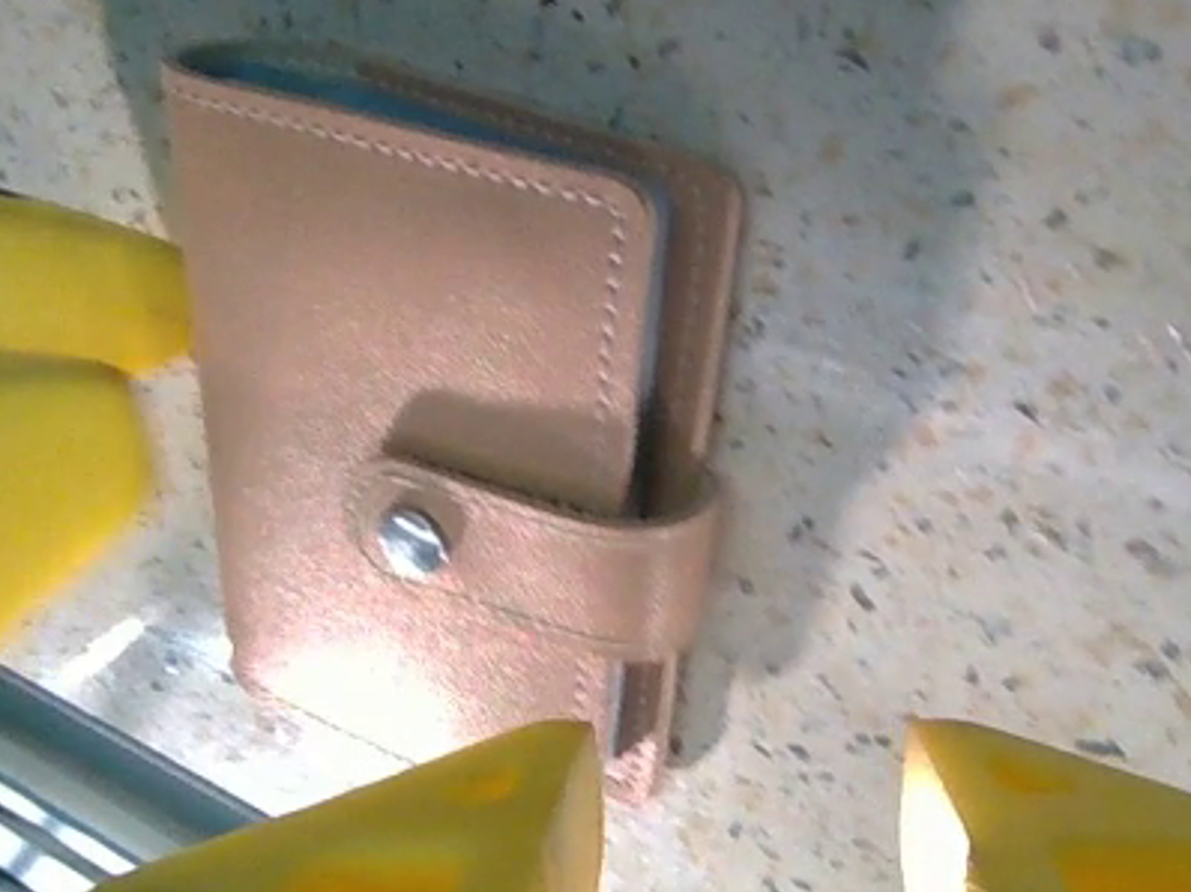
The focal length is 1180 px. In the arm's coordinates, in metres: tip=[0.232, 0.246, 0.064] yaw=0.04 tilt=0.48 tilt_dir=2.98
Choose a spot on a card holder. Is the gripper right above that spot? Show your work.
Card holder: at (459, 294)
Spot straight below the gripper: (958, 484)
Offset right in the picture: about -0.055 m
Offset up in the picture: about 0.021 m
Picture right, in the arm's axes = (cos(yaw), sin(yaw)) = (cos(0.04), sin(0.04)) = (0.999, 0.040)
Picture up, in the arm's axes = (-sin(yaw), cos(yaw)) = (-0.040, 0.999)
Move = offset right * picture right + offset up * picture up = -0.055 * (0.999, 0.040) + 0.021 * (-0.040, 0.999) = (-0.056, 0.019) m
Goal = tip + move = (0.232, 0.246) + (-0.056, 0.019) = (0.176, 0.265) m
Length of the move = sqrt((-0.056)^2 + 0.019^2) = 0.059 m
Lined up (within 0.02 m)? 0.059 >= 0.02, so no
